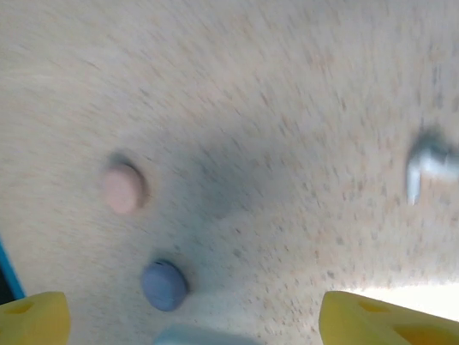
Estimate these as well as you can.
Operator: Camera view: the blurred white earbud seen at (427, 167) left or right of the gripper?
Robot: Right.
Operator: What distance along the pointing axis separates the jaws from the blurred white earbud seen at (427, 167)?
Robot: About 3.4in.
